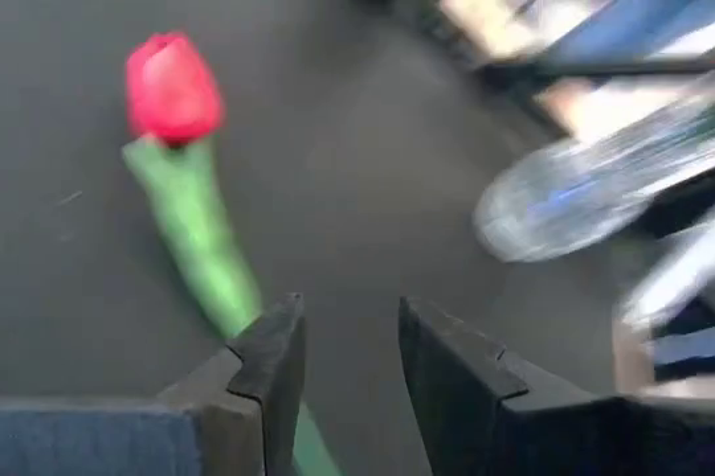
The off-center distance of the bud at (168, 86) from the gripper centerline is 7.8cm to the left.
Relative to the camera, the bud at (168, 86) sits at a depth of 19.2cm.
